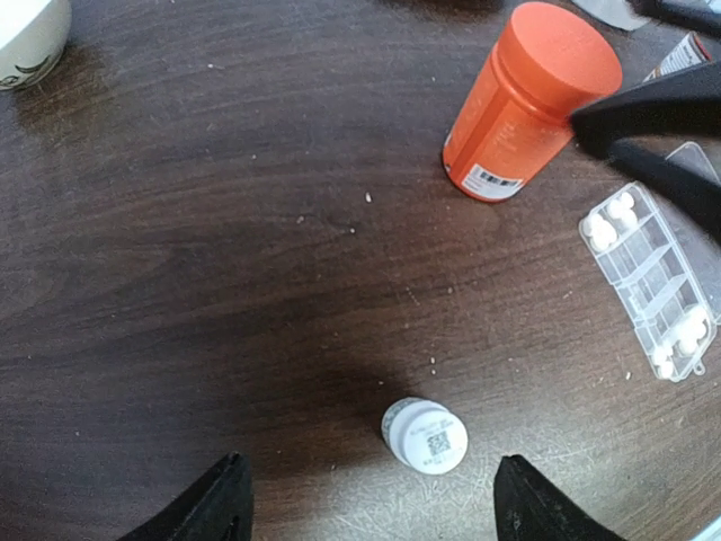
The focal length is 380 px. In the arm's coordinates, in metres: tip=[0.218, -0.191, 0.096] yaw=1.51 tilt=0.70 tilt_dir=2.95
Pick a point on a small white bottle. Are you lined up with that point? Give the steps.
Small white bottle: pixel (424, 434)
Where the gripper would land if lowered vertically: (354, 436)
Error right in the picture ≈ 0.023 m
Error up in the picture ≈ 0.007 m
Picture right, in the arm's axes = (cos(yaw), sin(yaw)) = (cos(1.51), sin(1.51)) = (0.061, 0.998)
Picture up, in the arm's axes = (-sin(yaw), cos(yaw)) = (-0.998, 0.061)
Move = error right × picture right + error up × picture up = 0.023 × (0.061, 0.998) + 0.007 × (-0.998, 0.061) = (-0.006, 0.023) m
Target = tip + move = (0.218, -0.191) + (-0.006, 0.023) = (0.212, -0.168) m
Length of the move = √((-0.006)² + 0.023²) = 0.024 m
Lined up (within 0.02 m)? 0.024 ≥ 0.02, so no
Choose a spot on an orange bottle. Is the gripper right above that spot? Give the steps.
Orange bottle: pixel (549, 64)
Where the gripper would land if lowered vertically: (354, 436)
Error right in the picture ≈ 0.060 m
Error up in the picture ≈ 0.132 m
Picture right, in the arm's axes = (cos(yaw), sin(yaw)) = (cos(1.51), sin(1.51)) = (0.061, 0.998)
Picture up, in the arm's axes = (-sin(yaw), cos(yaw)) = (-0.998, 0.061)
Move = error right × picture right + error up × picture up = 0.060 × (0.061, 0.998) + 0.132 × (-0.998, 0.061) = (-0.128, 0.068) m
Target = tip + move = (0.218, -0.191) + (-0.128, 0.068) = (0.090, -0.123) m
Length of the move = √((-0.128)² + 0.068²) = 0.145 m
Lined up (within 0.02 m)? 0.145 ≥ 0.02, so no
